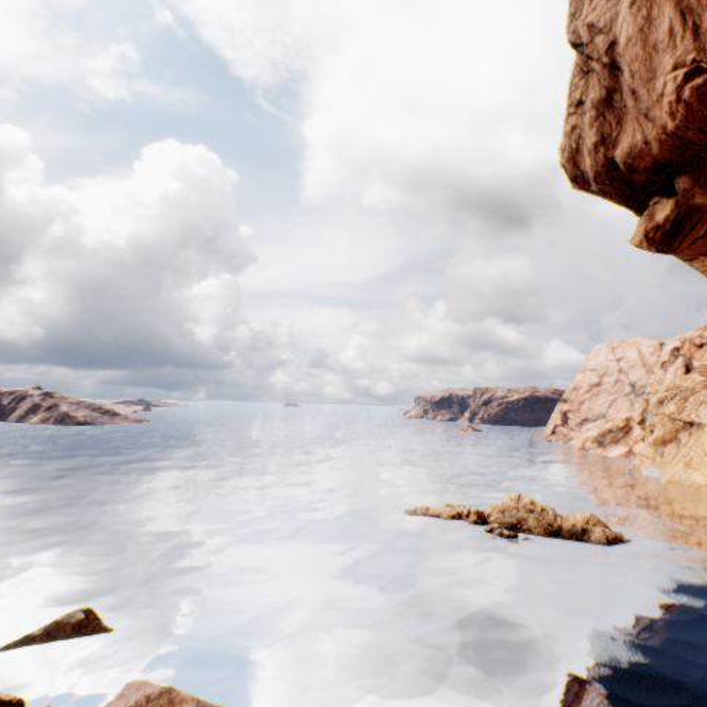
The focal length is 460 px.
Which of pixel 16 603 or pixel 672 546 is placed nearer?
pixel 16 603

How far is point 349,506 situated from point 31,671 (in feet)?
94.0

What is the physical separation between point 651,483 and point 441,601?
49.3 m

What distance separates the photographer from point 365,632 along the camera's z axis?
21.5 meters

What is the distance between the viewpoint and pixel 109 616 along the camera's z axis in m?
23.1

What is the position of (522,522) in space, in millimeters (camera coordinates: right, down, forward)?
(13471, 13128, 36986)

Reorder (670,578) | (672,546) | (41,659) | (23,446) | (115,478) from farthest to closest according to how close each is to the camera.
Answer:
1. (23,446)
2. (115,478)
3. (672,546)
4. (670,578)
5. (41,659)

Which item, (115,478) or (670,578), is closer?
(670,578)

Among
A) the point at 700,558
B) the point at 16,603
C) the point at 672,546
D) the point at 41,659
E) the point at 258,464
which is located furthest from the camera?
the point at 258,464

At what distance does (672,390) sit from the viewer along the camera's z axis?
243 ft

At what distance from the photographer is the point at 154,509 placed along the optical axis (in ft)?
142

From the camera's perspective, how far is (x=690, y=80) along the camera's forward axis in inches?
567

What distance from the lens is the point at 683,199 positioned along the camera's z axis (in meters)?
18.3

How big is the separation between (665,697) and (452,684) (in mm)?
7501

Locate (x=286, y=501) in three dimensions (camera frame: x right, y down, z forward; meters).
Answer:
(-6.21, 13.99, 46.49)

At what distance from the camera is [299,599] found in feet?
81.7

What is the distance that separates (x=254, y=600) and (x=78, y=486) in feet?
122

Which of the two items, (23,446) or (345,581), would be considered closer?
(345,581)

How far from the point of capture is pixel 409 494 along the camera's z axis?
1986 inches

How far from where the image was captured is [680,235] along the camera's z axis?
1965 cm

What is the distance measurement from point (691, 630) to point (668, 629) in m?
1.02

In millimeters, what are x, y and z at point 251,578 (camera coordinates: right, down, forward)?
(-5552, 12438, 27628)

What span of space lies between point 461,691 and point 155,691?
10254mm
